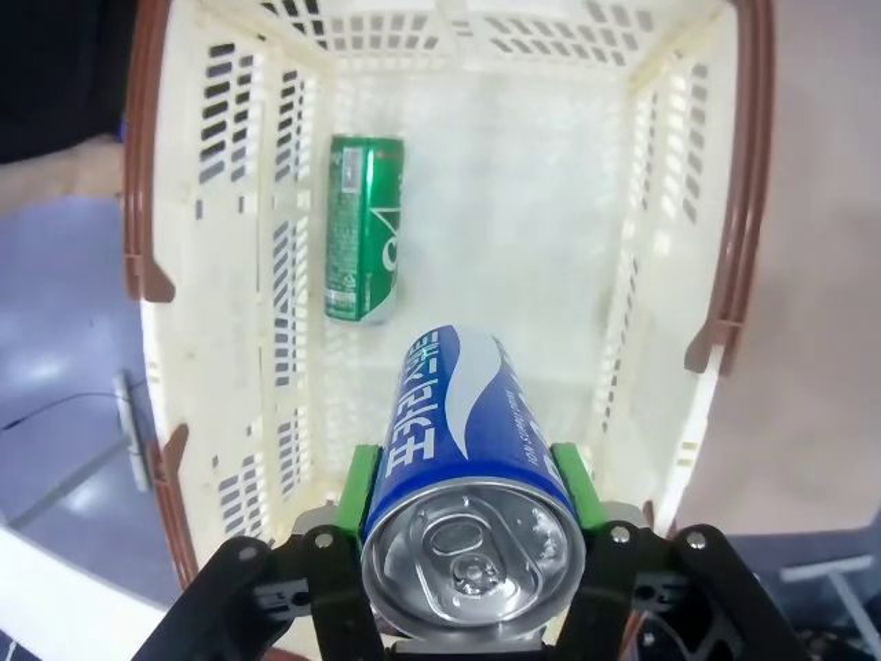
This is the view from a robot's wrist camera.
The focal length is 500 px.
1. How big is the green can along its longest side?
Probably 4.8 inches.
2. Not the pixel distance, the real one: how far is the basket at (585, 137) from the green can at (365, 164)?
6.1 inches
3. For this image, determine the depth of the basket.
Close to 12.8 inches.
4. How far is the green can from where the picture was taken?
12.1 inches, roughly.
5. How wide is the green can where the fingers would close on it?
Somewhere near 1.8 inches.
